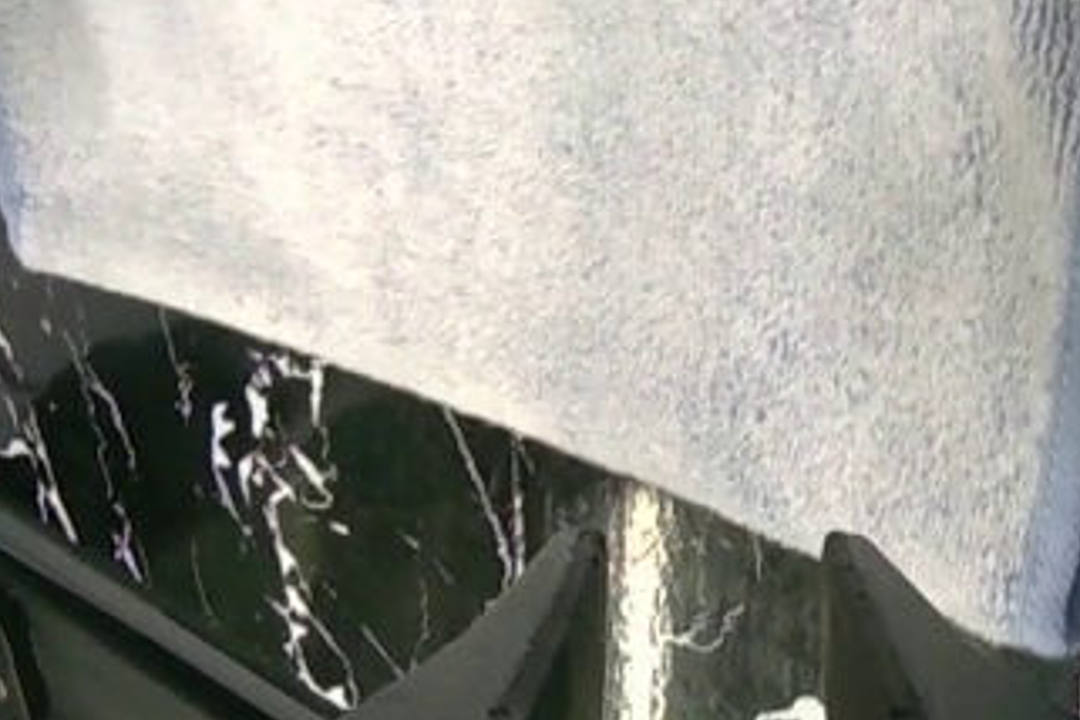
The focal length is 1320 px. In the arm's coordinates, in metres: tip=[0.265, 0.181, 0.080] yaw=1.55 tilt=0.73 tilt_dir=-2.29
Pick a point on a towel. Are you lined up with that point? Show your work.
Towel: at (671, 55)
Going straight down, the gripper lands at: (918, 401)
Offset right in the image: about -0.043 m
Offset up in the image: about 0.044 m
Image right, in the arm's axes = (cos(yaw), sin(yaw)) = (cos(1.55), sin(1.55)) = (0.021, 1.000)
Image up, in the arm's axes = (-sin(yaw), cos(yaw)) = (-1.000, 0.021)
Move = offset right * image right + offset up * image up = -0.043 * (0.021, 1.000) + 0.044 * (-1.000, 0.021) = (-0.045, -0.042) m
Goal = tip + move = (0.265, 0.181) + (-0.045, -0.042) = (0.220, 0.139) m
Length of the move = sqrt((-0.045)^2 + (-0.042)^2) = 0.062 m
Lined up (within 0.02 m)? 0.062 >= 0.02, so no
